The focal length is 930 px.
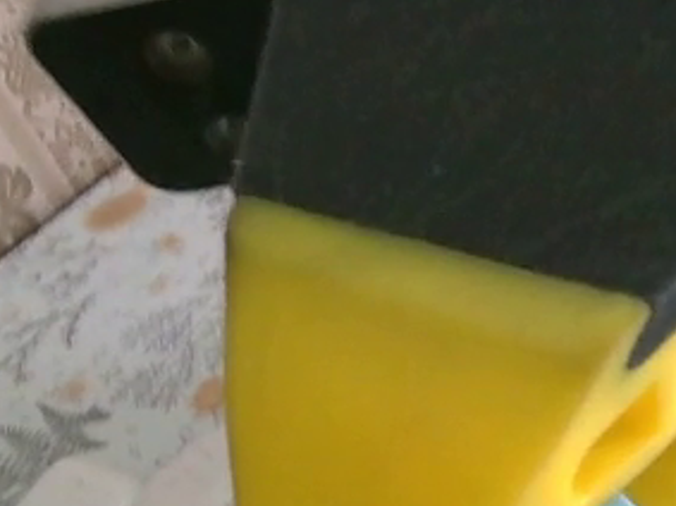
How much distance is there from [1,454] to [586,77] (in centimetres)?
45.2

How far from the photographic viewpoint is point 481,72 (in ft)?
0.236

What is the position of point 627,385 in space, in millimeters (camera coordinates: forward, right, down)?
(64, 21, 9)

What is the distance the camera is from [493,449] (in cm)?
6.3

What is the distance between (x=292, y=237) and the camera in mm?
72

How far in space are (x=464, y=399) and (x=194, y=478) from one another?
0.328 m

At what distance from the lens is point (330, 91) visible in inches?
3.06

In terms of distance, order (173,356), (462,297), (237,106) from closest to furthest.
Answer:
(462,297) → (237,106) → (173,356)

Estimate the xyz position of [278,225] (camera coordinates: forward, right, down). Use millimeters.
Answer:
(73, -4, -2)

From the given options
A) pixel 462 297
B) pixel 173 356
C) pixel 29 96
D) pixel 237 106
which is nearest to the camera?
pixel 462 297

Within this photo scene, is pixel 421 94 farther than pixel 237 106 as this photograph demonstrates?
No

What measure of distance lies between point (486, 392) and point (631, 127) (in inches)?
0.84

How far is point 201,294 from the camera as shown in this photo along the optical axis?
523mm

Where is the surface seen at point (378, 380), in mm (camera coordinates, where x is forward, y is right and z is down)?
(67, 3, 9)

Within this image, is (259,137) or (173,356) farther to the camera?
(173,356)

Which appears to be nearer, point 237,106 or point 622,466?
point 622,466

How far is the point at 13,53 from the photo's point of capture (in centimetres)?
63.4

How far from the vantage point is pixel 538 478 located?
62mm

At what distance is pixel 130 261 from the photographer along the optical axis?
57.4cm

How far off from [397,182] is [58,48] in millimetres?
90

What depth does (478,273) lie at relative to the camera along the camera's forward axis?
2.56 inches

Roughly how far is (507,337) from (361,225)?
0.048ft
